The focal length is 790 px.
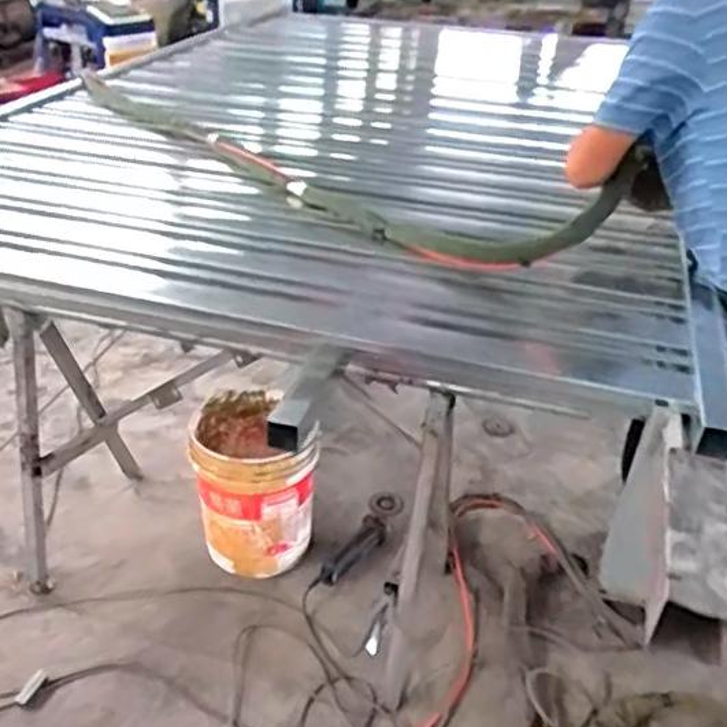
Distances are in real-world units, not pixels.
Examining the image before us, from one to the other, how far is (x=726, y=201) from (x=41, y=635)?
1.624 m

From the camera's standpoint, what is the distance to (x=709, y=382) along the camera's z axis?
1142 millimetres

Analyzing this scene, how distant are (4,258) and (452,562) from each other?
121.3 centimetres

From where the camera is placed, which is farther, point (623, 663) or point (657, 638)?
point (623, 663)

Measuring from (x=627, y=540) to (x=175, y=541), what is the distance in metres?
1.153

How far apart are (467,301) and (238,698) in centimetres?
95.4

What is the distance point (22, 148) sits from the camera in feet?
6.414

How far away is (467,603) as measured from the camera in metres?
1.857

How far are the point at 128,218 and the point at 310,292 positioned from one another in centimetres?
49.6

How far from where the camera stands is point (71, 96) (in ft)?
8.059

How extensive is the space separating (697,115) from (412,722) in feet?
3.992

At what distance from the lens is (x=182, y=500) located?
2.126m

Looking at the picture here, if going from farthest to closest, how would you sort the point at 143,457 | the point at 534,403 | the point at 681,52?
the point at 143,457 > the point at 534,403 > the point at 681,52

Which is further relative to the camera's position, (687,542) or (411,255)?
(411,255)

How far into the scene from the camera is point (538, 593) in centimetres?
184.7

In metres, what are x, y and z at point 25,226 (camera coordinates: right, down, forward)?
(-0.712, -0.288, 1.638)

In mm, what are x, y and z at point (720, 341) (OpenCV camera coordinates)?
(538, -30, 1245)

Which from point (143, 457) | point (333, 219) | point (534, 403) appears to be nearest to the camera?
point (534, 403)

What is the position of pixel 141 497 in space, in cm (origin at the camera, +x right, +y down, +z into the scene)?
(-62.8, 37.9, 217.1)

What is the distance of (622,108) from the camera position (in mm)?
1331

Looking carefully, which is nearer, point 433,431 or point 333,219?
point 433,431

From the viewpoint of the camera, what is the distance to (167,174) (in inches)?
76.26

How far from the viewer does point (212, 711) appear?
155.7 centimetres
